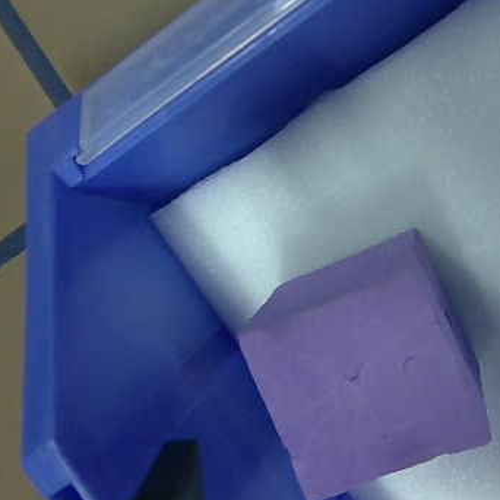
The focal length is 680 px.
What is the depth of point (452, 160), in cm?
25.1
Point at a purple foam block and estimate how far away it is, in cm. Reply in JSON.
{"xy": [366, 364], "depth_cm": 20.1}
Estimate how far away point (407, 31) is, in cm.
24.8
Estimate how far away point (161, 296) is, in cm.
24.6
